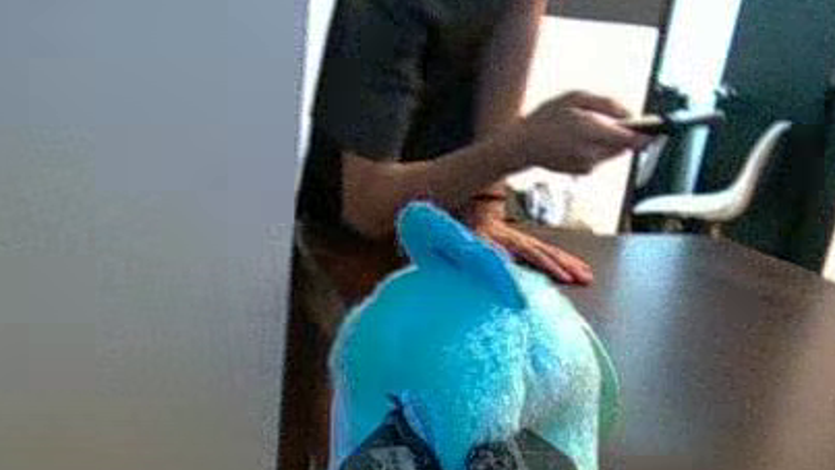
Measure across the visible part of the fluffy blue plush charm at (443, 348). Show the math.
True size ≈ 4.0 cm
Edges: (336, 339), (612, 364)
Size in the image = √((612 − 336)² + (364 − 339)²) = 277 px
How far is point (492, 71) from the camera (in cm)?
106.3
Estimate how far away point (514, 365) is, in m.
0.101
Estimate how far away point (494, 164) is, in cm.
89.7
